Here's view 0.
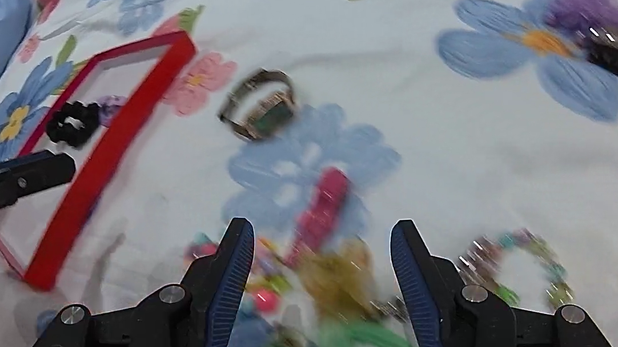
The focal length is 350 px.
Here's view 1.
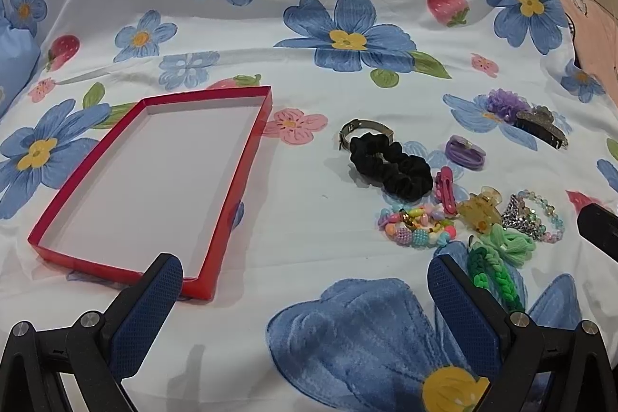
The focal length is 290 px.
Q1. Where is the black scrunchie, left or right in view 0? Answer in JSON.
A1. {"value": "left"}

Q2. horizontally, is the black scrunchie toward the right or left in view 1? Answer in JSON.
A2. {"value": "right"}

